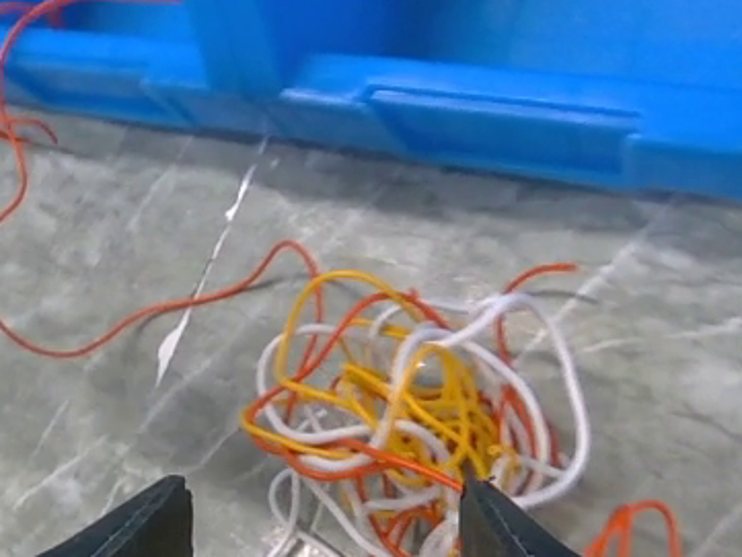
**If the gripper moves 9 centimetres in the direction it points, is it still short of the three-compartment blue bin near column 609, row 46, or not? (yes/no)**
yes

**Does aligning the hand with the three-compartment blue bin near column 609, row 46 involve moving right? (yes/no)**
yes

